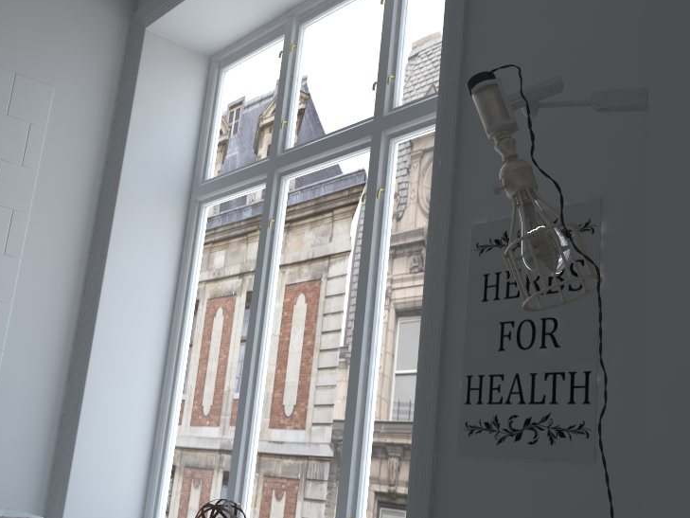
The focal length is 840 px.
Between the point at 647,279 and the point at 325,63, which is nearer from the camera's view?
the point at 647,279

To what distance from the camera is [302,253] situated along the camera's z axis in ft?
9.18

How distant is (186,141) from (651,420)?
9.02 ft

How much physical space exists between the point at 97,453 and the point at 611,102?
7.81 feet

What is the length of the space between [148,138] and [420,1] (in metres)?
1.30

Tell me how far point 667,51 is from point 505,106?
11.3 inches

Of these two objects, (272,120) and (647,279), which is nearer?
(647,279)

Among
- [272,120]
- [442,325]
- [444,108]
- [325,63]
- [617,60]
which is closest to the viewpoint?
[617,60]

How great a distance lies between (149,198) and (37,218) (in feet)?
1.36

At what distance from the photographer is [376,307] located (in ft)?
7.91

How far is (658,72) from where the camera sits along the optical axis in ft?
3.66

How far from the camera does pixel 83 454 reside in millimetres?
3037

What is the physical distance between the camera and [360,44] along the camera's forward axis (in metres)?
2.81

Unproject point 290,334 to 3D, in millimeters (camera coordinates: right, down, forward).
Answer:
(-177, 246, 2745)

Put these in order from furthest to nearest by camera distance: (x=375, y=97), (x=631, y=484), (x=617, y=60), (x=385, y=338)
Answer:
(x=375, y=97) > (x=385, y=338) > (x=617, y=60) > (x=631, y=484)

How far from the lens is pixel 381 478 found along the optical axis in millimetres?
2255

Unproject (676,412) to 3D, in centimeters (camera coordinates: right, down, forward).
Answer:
(40, 19, 100)

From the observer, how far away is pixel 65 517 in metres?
2.97

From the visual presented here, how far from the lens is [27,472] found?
300 cm

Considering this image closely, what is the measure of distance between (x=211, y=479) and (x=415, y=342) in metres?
1.05

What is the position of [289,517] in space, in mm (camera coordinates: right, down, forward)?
(-167, 777, 2530)

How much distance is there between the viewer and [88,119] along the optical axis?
3309 millimetres
